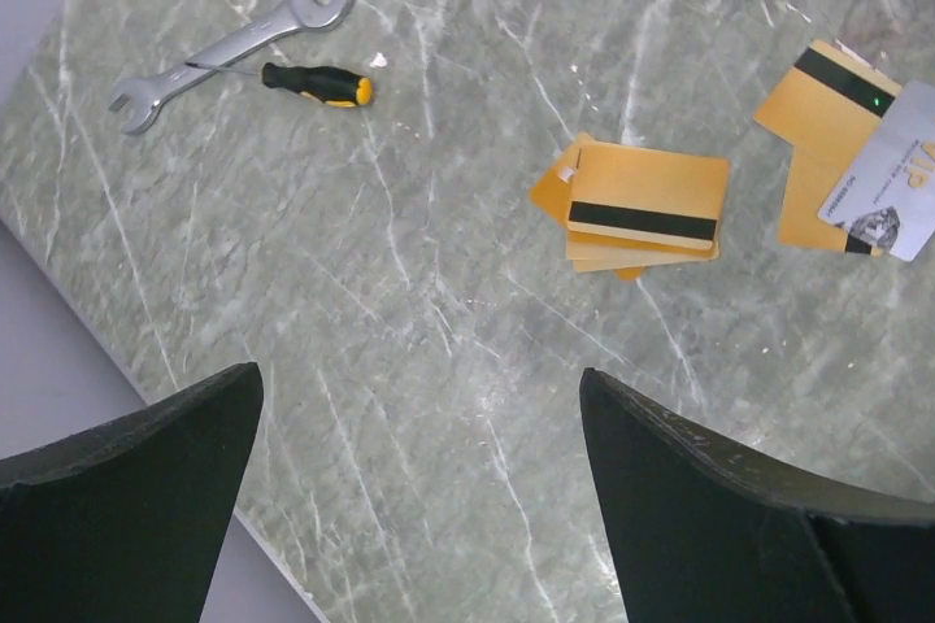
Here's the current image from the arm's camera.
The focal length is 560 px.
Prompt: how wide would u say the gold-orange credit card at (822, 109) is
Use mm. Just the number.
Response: 57

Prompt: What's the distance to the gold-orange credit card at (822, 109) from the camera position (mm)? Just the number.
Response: 316

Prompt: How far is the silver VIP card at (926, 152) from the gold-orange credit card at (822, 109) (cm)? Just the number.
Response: 5.7

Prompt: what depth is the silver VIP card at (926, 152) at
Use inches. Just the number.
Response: 11.9

